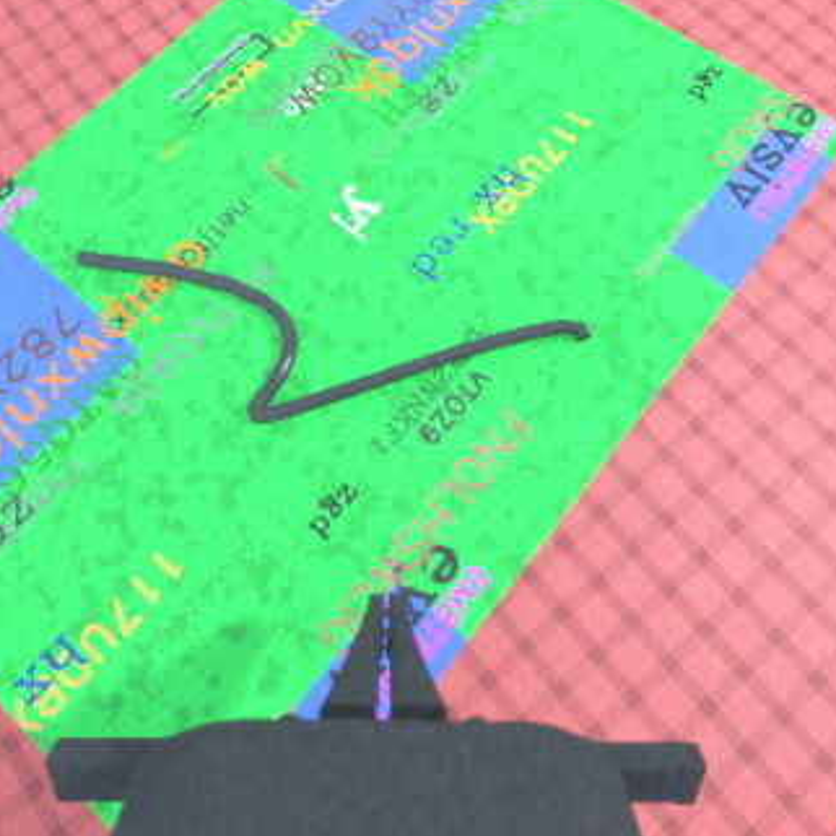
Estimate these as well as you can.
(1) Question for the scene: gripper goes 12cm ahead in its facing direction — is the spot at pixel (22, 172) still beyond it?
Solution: Yep
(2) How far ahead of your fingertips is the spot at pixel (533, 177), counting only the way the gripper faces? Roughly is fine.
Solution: 6in
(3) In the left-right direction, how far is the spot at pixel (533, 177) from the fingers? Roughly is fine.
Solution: Right by 2in
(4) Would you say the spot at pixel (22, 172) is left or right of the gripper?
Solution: Left
